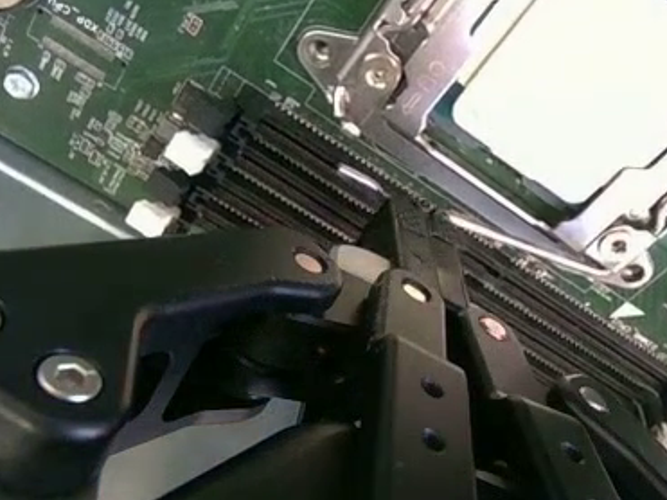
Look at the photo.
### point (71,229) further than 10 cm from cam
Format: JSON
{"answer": true}

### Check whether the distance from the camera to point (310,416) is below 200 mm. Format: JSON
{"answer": true}

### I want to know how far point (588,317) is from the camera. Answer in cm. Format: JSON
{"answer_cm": 18.3}

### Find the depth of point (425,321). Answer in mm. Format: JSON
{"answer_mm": 112}

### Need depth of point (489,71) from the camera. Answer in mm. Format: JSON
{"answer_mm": 145}

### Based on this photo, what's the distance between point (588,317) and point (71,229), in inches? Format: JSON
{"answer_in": 5.2}

